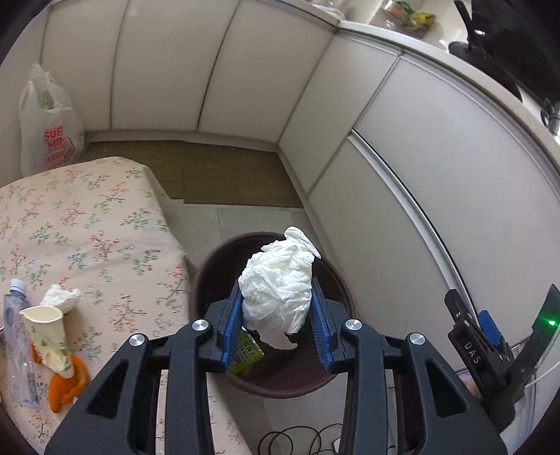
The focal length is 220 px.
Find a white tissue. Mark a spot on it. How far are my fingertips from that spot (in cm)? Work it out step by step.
Where the fingertips would meet: pixel (275, 288), depth ≈ 13.1 cm
White tissue: pixel (275, 281), depth ≈ 9.8 cm
Ahead = object depth − fingertip depth = 9.8 − 13.1 = -3.3 cm
Right of the fingertips ≈ 0.0 cm
Down from the fingertips ≈ -1.2 cm
Straight-line distance = √(ahead² + right² + down²) = √((-3.3)² + 0.0² + (-1.2)²) = 3.5 cm
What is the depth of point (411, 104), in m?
0.40
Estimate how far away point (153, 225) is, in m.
0.32
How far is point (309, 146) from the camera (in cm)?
79.5
